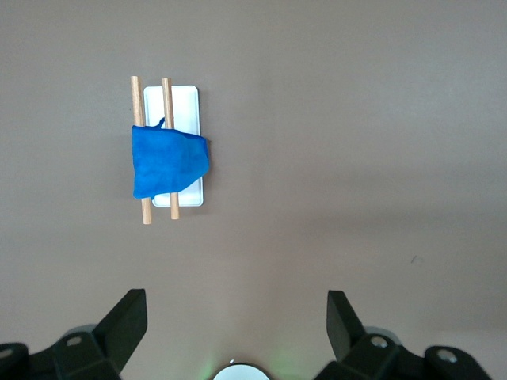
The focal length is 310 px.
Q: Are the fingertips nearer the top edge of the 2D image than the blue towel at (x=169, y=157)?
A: no
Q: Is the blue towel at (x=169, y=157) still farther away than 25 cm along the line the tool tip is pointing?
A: yes
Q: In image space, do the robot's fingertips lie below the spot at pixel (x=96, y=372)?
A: no
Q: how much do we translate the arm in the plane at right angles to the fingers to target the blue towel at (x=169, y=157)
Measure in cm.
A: 13.5 left, 9.1 up
